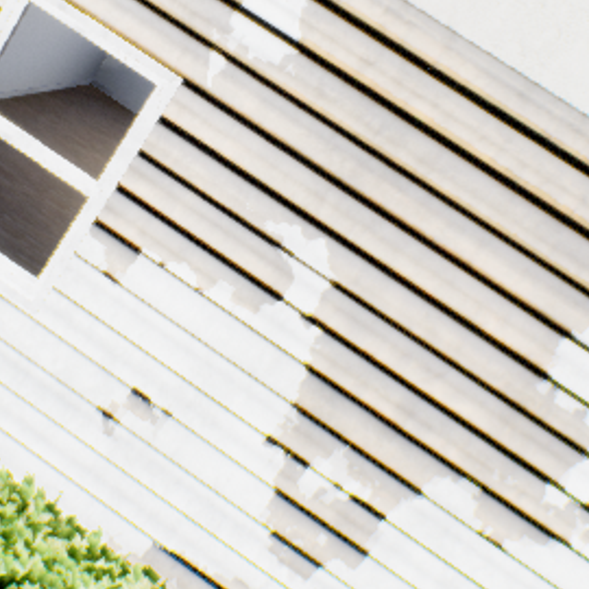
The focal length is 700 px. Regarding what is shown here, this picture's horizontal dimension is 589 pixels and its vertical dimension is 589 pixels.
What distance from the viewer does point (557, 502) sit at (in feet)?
13.7

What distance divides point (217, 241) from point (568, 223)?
5.73ft

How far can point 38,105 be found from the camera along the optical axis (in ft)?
32.8

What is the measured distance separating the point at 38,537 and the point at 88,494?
1.14 ft

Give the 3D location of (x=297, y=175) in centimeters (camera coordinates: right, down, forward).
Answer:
(1, -63, 361)

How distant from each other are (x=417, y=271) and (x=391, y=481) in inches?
46.3

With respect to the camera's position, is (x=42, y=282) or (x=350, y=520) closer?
(x=42, y=282)

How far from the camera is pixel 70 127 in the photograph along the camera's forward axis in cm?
1012

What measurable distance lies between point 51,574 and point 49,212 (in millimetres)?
4368

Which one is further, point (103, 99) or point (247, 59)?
point (103, 99)

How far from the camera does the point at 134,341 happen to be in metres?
3.97

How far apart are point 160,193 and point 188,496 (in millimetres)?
1764

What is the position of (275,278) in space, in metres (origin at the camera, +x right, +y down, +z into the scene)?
(-0.12, -0.11, 3.81)

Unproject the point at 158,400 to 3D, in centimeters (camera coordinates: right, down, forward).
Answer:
(-79, 57, 409)

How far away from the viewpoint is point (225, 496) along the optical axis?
427 centimetres

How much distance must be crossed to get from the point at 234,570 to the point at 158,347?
1.38m

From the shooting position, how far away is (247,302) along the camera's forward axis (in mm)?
3865

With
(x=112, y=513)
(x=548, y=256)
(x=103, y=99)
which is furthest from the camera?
(x=103, y=99)

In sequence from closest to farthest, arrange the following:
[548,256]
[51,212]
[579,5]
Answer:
1. [579,5]
2. [548,256]
3. [51,212]

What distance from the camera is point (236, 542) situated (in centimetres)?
436

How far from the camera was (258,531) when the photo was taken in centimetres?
433

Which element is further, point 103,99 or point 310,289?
point 103,99

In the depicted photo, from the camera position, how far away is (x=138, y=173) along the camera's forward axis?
11.9ft
